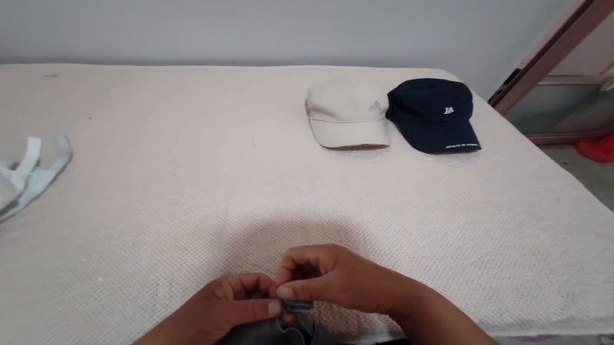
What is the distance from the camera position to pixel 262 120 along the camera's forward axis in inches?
21.40

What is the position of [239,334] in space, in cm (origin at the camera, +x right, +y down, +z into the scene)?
(-5.6, 18.3, 20.0)

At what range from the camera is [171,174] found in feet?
1.382

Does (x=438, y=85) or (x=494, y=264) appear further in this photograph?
(x=438, y=85)

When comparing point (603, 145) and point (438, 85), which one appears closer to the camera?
point (438, 85)

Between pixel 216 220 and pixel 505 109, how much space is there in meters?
1.210

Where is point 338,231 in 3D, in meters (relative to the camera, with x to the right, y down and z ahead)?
(0.045, 0.114, 0.354)

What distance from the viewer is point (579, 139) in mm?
1194

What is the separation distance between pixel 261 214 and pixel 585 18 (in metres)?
1.058

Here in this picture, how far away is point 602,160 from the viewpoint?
117.0 cm

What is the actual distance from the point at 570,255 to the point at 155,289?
1.817 feet

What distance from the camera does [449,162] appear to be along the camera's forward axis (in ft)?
1.576

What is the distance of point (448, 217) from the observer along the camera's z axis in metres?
0.385

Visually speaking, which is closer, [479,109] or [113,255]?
[113,255]

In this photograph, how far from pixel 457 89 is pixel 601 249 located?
1.406 ft

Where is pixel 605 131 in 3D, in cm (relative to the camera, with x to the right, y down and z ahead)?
(130.8, -23.8, 114.2)

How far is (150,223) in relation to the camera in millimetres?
352

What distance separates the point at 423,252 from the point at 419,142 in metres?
0.291

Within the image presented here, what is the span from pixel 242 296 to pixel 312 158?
12.31 inches

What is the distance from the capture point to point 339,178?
0.433 meters

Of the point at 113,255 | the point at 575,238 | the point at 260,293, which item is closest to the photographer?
the point at 260,293

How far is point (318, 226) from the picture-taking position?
0.361 meters

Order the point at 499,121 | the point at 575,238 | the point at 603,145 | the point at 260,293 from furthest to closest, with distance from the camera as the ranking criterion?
the point at 603,145
the point at 499,121
the point at 575,238
the point at 260,293
